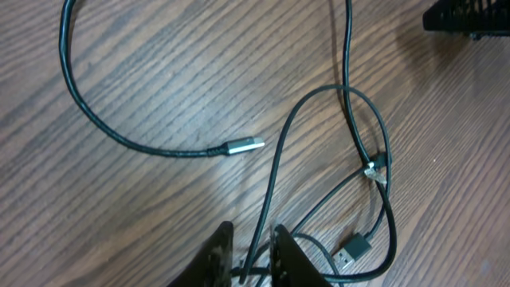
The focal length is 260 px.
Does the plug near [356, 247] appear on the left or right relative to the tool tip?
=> Should be right.
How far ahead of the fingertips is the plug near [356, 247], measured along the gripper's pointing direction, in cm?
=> Estimated 8.0 cm.
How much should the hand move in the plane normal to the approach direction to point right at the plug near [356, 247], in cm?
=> Go 8.2 cm to the right and 9.5 cm down.
